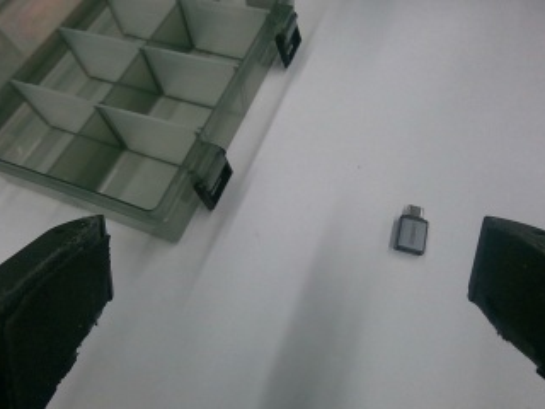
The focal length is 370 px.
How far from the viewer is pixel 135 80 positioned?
0.729ft

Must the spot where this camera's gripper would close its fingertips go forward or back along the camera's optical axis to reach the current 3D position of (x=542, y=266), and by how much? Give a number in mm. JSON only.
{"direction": "back", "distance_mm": 38}

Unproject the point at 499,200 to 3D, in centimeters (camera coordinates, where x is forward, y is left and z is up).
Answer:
(20.9, -12.6, 0.2)

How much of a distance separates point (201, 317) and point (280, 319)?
4.0 cm

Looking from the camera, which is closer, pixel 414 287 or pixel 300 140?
pixel 414 287

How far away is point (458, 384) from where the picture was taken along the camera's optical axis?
0.170 meters

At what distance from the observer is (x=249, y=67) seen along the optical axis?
0.706 ft

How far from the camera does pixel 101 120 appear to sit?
20.4 cm

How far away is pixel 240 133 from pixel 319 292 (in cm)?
11.1

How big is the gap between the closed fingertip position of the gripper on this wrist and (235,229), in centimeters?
9.7

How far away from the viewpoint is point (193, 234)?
207 millimetres

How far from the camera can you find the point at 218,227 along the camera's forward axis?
0.683 ft

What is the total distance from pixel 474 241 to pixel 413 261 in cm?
3.5

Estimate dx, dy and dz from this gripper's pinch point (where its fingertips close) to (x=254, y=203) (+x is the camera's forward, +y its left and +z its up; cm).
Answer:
(10.0, 1.5, 0.8)

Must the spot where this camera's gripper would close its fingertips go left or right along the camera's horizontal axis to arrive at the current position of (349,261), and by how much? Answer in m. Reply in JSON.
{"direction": "right", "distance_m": 0.036}

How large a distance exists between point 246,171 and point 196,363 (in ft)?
0.361

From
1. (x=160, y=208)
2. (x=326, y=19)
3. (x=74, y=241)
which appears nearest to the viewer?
(x=74, y=241)

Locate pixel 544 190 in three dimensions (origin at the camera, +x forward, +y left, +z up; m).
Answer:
(0.211, -0.151, 0.008)

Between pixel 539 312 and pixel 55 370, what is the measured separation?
3.66 inches

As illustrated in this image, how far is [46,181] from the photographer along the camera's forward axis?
181 millimetres

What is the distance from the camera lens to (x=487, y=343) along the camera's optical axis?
17.7 centimetres

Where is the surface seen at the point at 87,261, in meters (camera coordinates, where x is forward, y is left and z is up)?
(0.071, 0.037, -0.011)

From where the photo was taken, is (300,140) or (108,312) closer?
(108,312)

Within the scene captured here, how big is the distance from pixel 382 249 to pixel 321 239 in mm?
33

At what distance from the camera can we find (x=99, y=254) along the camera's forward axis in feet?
0.247

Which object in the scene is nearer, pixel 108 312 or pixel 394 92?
pixel 108 312

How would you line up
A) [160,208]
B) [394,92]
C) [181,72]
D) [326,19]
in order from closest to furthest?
[160,208] < [181,72] < [394,92] < [326,19]
